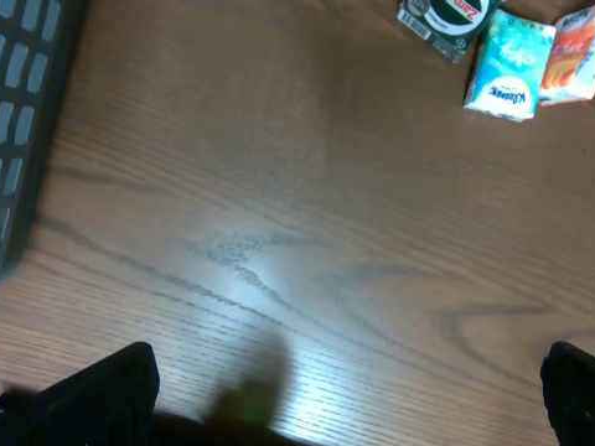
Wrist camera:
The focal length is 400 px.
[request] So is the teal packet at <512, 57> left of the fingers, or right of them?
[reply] Right
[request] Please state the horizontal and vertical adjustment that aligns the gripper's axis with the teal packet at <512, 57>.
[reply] Right 13.1cm / up 5.1cm
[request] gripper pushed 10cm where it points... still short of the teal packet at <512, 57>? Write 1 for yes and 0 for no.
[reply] 1
